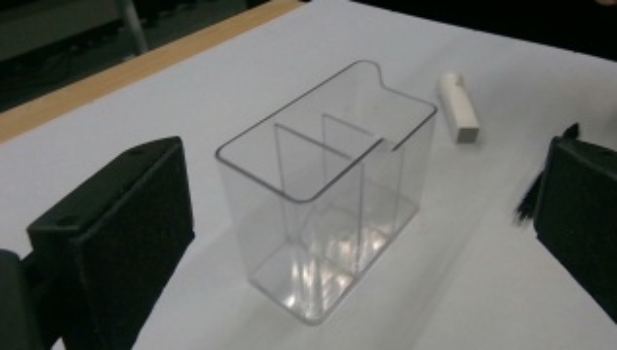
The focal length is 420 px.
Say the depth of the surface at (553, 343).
23cm.
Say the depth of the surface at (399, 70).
47cm.
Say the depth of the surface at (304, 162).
24cm.
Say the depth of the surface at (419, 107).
26cm.
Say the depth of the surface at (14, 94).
192cm.
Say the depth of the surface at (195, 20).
242cm.
